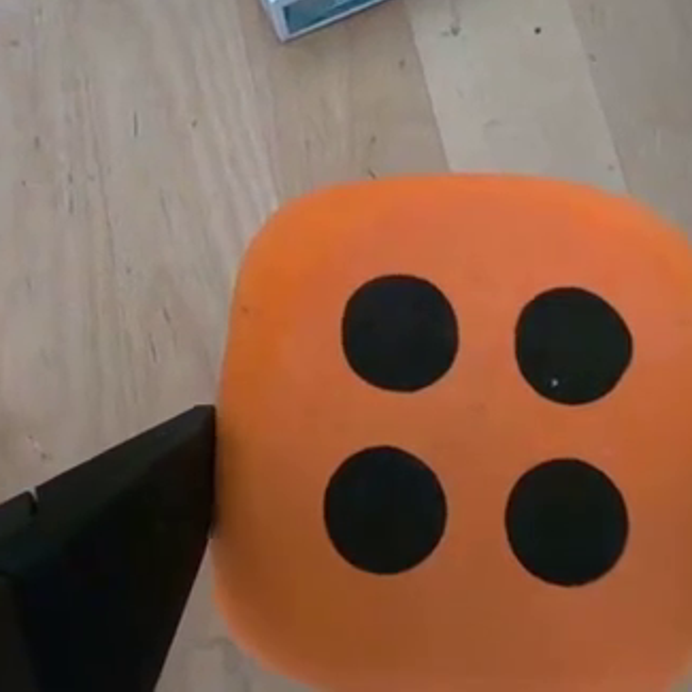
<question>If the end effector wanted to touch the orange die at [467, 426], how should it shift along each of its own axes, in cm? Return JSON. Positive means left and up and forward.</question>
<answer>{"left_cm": 0.1, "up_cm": 0.7, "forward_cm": -1.1}</answer>
